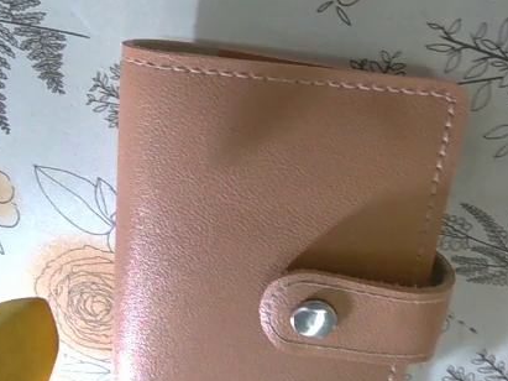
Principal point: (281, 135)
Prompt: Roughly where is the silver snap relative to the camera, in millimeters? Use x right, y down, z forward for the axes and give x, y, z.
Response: 6, 39, 102

